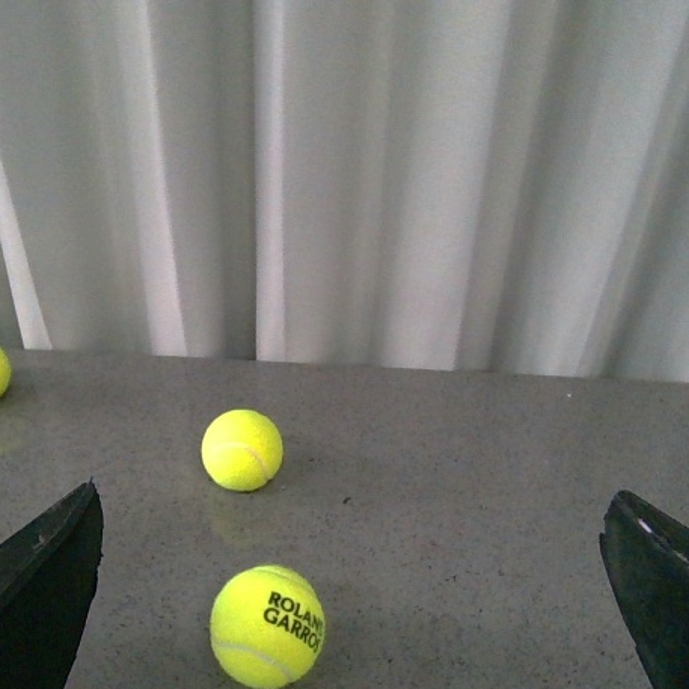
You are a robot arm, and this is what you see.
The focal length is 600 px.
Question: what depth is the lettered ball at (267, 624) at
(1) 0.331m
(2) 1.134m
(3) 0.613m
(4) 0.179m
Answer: (1) 0.331m

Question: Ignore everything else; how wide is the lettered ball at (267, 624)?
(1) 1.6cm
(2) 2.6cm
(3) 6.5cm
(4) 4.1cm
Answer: (3) 6.5cm

